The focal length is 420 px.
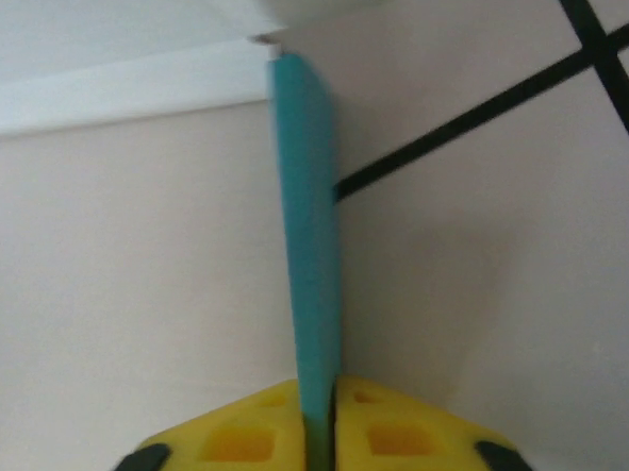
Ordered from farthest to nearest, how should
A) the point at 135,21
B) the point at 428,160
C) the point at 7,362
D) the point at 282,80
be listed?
the point at 7,362 > the point at 135,21 > the point at 428,160 > the point at 282,80

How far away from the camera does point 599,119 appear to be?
0.254 feet

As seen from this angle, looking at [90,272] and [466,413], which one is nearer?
[466,413]

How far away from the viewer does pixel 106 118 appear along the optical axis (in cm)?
12.0

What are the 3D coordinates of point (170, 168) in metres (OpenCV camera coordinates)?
(-0.039, -0.018, 0.113)

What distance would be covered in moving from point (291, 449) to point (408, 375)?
0.042 m

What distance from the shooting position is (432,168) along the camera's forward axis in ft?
0.292

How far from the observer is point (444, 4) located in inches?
3.35

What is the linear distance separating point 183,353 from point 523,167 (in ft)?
0.321

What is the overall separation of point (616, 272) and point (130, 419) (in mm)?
135

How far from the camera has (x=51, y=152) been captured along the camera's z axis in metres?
0.129

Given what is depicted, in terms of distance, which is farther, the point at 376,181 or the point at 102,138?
the point at 102,138

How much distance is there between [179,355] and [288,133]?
8.1 centimetres

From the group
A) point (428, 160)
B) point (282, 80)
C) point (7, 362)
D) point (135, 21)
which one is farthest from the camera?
point (7, 362)

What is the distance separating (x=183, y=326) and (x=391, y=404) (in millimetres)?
66

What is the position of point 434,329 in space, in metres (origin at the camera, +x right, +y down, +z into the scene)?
(0.026, 0.021, 0.092)

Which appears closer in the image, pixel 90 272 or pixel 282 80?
pixel 282 80

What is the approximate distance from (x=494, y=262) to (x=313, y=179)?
0.043 meters

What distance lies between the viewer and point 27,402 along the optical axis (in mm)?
146

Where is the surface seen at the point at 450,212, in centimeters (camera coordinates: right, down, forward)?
(2.9, -0.5, 8.9)

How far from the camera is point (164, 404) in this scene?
123mm

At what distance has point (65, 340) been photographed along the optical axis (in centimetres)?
13.6

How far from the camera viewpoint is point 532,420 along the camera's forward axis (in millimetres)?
87
